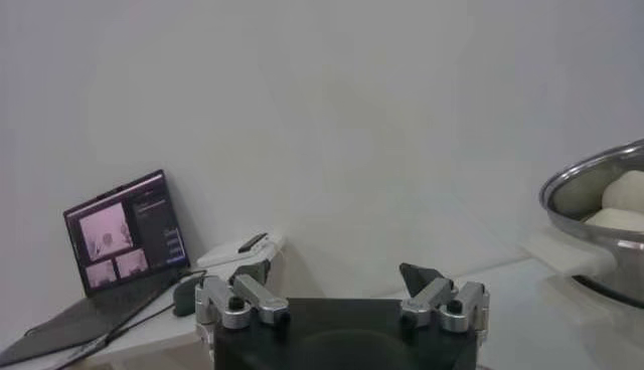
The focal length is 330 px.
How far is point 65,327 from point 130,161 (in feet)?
1.296

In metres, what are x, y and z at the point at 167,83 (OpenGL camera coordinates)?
(-0.367, 0.241, -0.775)

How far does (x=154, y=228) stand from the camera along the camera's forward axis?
0.828m

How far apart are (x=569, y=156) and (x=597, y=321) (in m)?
0.403

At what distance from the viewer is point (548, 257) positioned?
0.324 m

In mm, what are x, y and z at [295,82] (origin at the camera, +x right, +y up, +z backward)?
(-60, 220, -704)

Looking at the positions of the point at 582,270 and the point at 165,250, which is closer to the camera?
the point at 582,270

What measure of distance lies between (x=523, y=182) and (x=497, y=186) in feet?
0.156

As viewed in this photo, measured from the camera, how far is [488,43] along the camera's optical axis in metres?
0.607

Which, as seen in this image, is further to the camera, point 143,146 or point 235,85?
point 143,146

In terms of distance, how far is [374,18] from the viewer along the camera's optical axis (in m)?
0.642

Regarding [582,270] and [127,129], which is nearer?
[582,270]

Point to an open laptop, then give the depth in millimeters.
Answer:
[112,261], 873 millimeters

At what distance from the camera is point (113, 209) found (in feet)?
2.822

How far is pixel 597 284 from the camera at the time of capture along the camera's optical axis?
319mm

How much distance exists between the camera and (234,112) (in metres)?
0.749

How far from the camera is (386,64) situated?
655mm

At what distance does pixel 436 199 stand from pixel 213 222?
0.525 m
